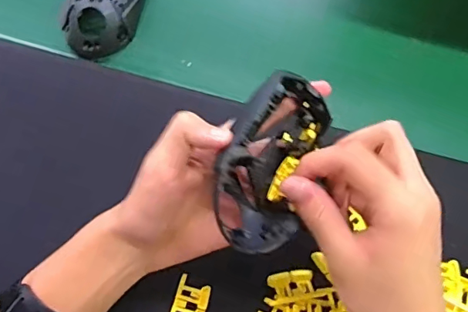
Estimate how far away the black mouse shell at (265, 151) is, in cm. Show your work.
Edge pixels: (293, 73), (240, 251)
Actual span ≈ 11.8 cm
Span in pixels = √((293 − 240)² + (251 − 73)²) = 186 px
Focal length ≈ 500 px
Depth = focal length × actual span / span in pixels = 500 × 11.8 / 186 = 31.7 cm
